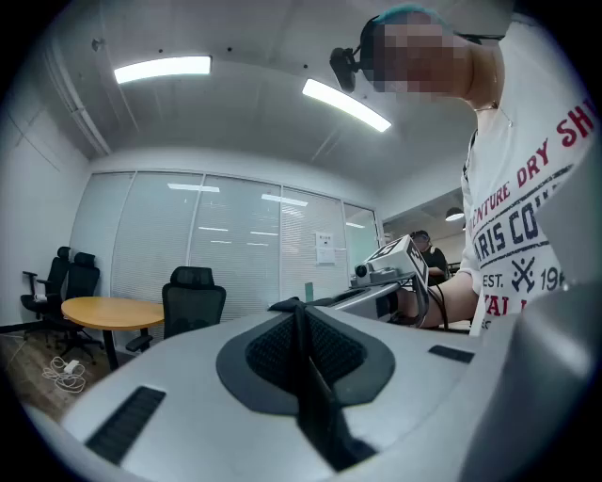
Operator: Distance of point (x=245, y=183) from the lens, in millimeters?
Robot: 1728
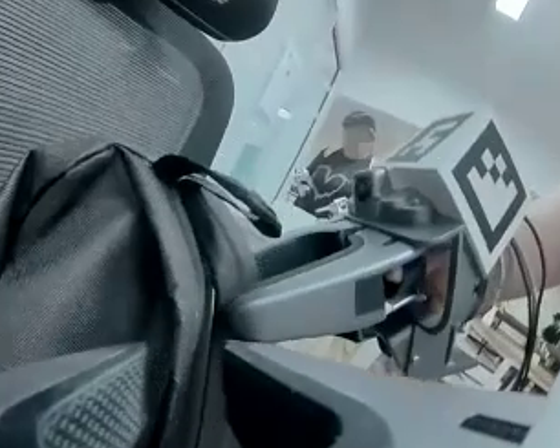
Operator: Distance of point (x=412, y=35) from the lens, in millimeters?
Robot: 2726
